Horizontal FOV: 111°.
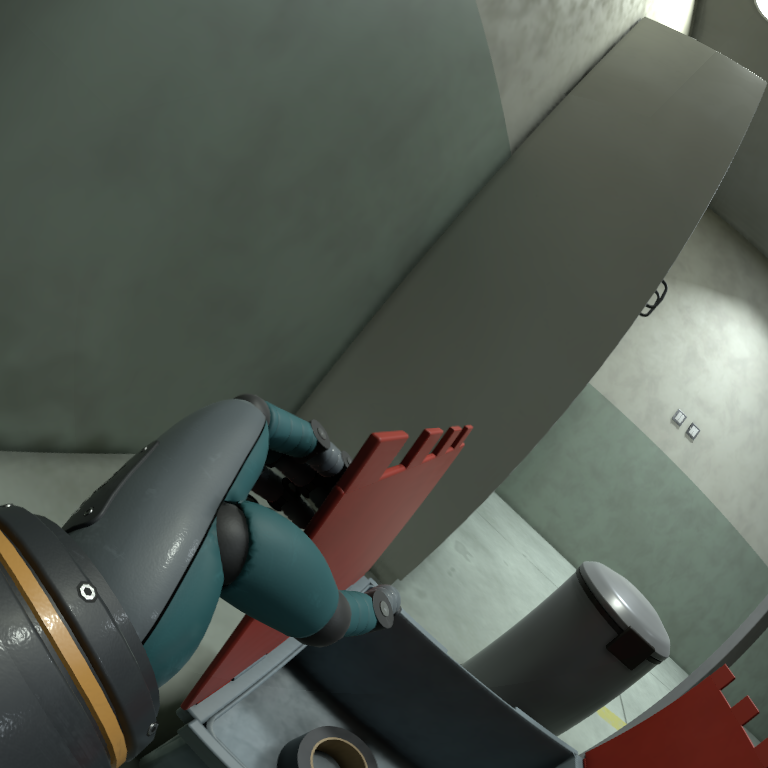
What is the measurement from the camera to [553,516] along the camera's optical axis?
90.76 inches

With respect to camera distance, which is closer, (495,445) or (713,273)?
(495,445)

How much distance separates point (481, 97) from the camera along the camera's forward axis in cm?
59.0

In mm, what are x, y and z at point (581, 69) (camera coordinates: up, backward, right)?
(835, -719, 524)

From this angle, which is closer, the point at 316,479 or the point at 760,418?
the point at 316,479

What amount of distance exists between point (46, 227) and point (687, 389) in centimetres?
294.4

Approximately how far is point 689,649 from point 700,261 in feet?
9.107

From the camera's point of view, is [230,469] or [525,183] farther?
[525,183]

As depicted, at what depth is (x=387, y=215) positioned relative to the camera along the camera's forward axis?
2.206 ft

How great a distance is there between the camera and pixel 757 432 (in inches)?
71.18

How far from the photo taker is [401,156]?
583 mm

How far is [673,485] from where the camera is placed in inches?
79.60

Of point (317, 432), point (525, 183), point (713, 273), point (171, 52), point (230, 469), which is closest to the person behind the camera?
point (230, 469)

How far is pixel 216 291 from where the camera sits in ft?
1.697

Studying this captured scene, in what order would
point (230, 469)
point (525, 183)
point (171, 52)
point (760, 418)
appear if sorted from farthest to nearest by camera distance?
1. point (760, 418)
2. point (525, 183)
3. point (171, 52)
4. point (230, 469)

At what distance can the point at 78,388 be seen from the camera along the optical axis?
426 millimetres

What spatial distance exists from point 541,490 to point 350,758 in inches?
90.46

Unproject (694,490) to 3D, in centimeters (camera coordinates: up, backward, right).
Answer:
(-69.6, -195.6, 202.8)

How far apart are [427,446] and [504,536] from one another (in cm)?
177.8

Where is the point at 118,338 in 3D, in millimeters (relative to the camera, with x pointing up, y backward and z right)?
(60, -436, -349)

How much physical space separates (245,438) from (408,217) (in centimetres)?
70.2

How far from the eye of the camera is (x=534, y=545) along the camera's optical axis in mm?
1999
